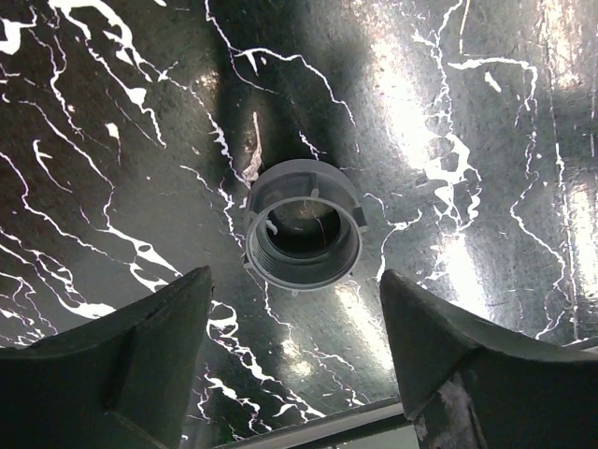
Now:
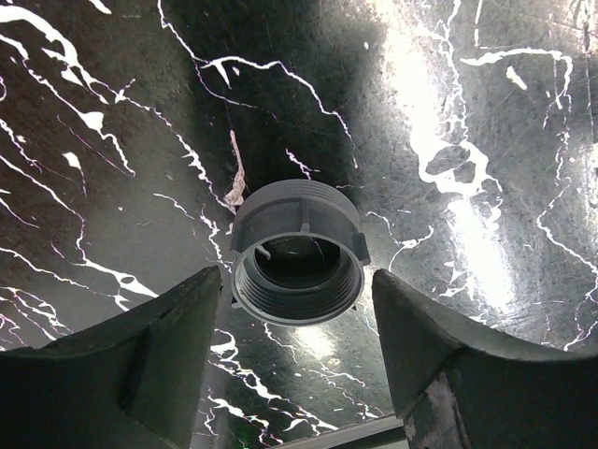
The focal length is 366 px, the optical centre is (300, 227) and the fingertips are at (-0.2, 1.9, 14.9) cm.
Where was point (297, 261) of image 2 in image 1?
[300, 237]
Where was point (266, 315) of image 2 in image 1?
[272, 277]
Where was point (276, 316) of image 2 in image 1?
[280, 279]
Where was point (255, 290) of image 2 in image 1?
[264, 256]
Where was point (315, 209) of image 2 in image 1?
[323, 181]
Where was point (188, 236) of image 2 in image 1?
[205, 207]
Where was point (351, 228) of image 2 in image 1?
[352, 202]
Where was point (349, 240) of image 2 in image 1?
[350, 210]
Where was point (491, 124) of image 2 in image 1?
[472, 120]
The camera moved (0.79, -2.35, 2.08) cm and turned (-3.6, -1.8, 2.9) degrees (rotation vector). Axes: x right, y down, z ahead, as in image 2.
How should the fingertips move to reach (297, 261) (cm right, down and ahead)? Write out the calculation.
Match in image 1: (300, 237)
Lens distortion: small
Corrected for the turn = (300, 237) rotated by (3.6, 1.8, -2.9) degrees = (311, 214)
Shift in y = 214 - 261 = -47 px
Pixels from centre = 214 - 227 = -13 px
Depth = (focal length * move down - pixels from centre * move ahead) / shift = (366 * (-2.35) - (-13) * 2.08) / (-47) = (-860.1 - (-27.04)) / (-47) = -833.06 / (-47) = 17.7 cm
Right of the camera = (x - centre x) * depth / focal length = (297 - 300) * 17.7 / 366 = -0.1 cm
Down from the camera = (y - centre y) * depth / focal length = (261 - 227) * 17.7 / 366 = 1.6 cm
Offset = (right, down, depth) - fingertips = (-0.1, 1.6, 17.7) - (-0.2, 1.9, 14.9) = (0.1, -0.3, 2.8) cm
Would the fingertips close on that exact spot? no
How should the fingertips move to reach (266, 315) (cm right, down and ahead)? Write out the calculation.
Match in image 1: (272, 277)
Lens distortion: small
Corrected for the turn = (272, 277) rotated by (3.6, 1.8, -2.9) degrees = (286, 255)
Shift in y = 255 - 315 = -60 px
Pixels from centre = 255 - 227 = 28 px
Depth = (focal length * move down - pixels from centre * move ahead) / shift = (366 * (-2.35) - 28 * 2.08) / (-60) = (-860.1 - 58.24) / (-60) = -918.34 / (-60) = 15.3 cm
Right of the camera = (x - centre x) * depth / focal length = (266 - 300) * 15.3 / 366 = -1.4 cm
Down from the camera = (y - centre y) * depth / focal length = (315 - 227) * 15.3 / 366 = 3.7 cm
Offset = (right, down, depth) - fingertips = (-1.4, 3.7, 15.3) - (-0.2, 1.9, 14.9) = (-1.2, 1.8, 0.4) cm
Would the fingertips close on that exact spot? maybe
